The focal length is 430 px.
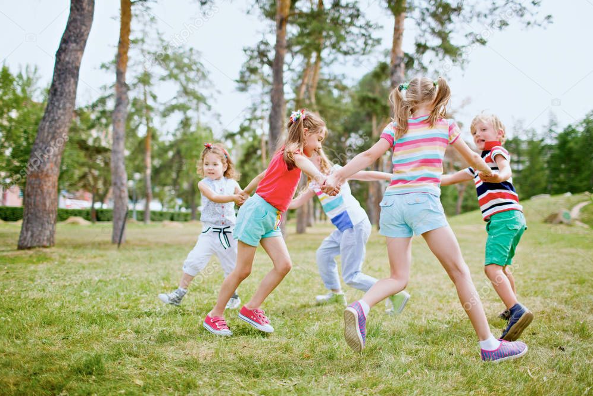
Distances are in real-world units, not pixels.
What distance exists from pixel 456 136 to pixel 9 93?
22358 mm

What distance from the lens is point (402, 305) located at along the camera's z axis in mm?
3992

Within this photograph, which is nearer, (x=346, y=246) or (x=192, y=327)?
(x=192, y=327)

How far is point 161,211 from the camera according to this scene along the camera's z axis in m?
41.4

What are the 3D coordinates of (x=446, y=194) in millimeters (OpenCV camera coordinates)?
(20399, -521, 57937)

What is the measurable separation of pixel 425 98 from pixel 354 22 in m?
11.5

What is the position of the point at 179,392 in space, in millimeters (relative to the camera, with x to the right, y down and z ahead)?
(-641, 1065, 2336)

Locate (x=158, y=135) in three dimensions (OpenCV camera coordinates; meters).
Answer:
(-9.35, -4.26, 28.99)

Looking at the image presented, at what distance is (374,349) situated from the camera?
317 centimetres

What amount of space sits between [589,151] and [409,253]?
3102cm

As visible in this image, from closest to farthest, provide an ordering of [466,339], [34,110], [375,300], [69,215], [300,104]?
[375,300] → [466,339] → [300,104] → [34,110] → [69,215]

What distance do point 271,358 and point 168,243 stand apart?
1209 cm

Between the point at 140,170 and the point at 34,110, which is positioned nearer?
the point at 34,110

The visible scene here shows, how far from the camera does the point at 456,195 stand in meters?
63.2

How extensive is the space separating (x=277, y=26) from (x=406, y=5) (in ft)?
14.9

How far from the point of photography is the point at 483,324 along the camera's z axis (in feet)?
9.50

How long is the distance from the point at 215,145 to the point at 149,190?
2682 cm

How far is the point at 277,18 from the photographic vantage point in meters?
14.7

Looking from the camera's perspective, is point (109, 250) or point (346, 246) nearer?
point (346, 246)

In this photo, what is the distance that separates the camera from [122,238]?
13181mm

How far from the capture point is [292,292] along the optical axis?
17.8 feet

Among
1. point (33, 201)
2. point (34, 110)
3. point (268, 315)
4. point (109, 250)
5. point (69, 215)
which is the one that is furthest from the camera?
point (69, 215)

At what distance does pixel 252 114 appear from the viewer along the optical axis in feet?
65.9
